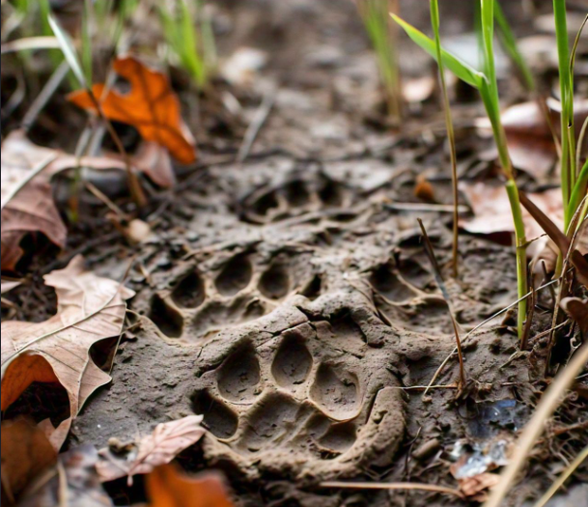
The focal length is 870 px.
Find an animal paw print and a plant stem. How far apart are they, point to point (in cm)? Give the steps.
Animal paw print: at (301, 398), depth ≈ 38.5 cm
Plant stem: at (519, 252), depth ≈ 37.3 cm
Offset in the image plane ≈ 11.3 cm
Depth offset = 38.5 − 37.3 = 1.2 cm
Total distance = √(offset in the image plane² + depth offset²) = √(11.3² + 1.2²) = 11.4 cm
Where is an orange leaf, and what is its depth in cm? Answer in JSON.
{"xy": [143, 107], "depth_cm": 52.2}
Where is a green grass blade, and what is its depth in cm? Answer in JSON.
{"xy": [445, 55], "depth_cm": 37.3}
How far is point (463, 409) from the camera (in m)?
0.375
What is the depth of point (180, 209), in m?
0.517
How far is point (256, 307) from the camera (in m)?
0.437
